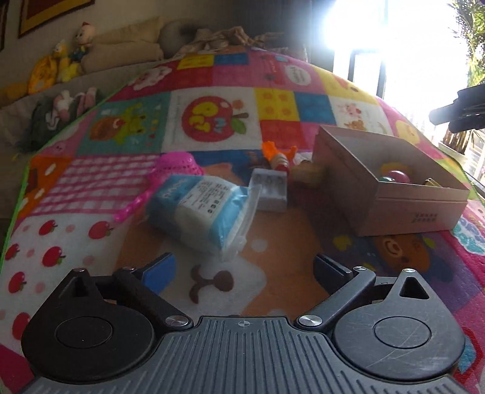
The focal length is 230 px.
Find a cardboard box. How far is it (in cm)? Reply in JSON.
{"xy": [374, 207], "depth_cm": 20.1}
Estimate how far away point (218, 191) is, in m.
0.211
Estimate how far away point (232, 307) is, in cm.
15.7
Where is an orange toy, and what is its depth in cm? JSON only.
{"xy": [278, 159], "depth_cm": 33.2}
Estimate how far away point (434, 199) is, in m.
0.198
